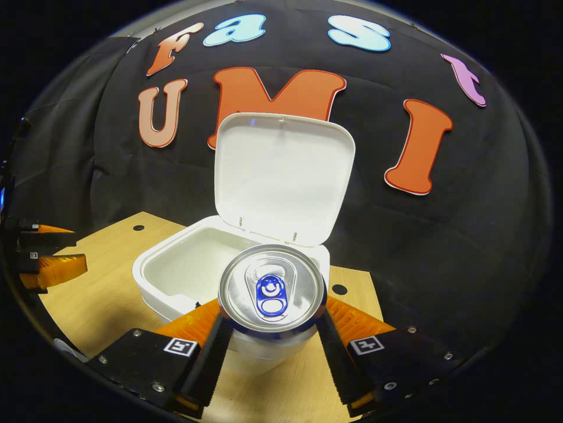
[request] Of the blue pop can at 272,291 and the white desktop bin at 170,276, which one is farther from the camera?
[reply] the white desktop bin
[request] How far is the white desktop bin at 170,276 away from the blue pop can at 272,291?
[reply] 18.9 centimetres
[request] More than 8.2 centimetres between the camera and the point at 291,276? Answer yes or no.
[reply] yes
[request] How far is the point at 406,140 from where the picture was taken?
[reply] 36.7 centimetres
